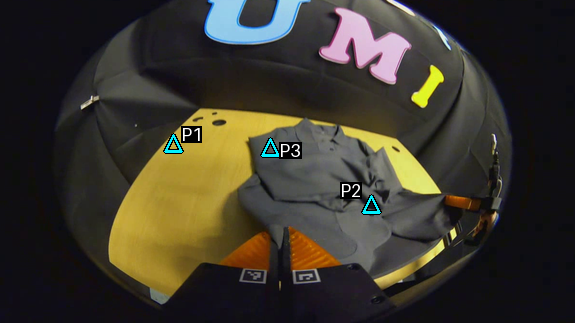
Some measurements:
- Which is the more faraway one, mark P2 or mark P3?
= mark P3
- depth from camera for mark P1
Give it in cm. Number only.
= 38.2
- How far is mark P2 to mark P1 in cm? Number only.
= 58.3
